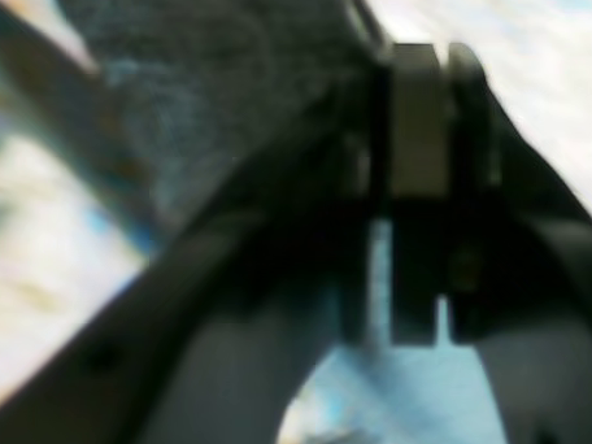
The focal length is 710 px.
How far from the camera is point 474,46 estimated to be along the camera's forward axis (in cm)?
38.1

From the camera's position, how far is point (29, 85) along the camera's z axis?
249mm

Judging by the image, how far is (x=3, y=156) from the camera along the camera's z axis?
0.246 metres

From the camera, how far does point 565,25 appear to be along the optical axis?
435 mm

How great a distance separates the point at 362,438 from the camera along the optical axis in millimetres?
328

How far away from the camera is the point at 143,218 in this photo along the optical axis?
274 mm

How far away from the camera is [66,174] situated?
0.258 meters
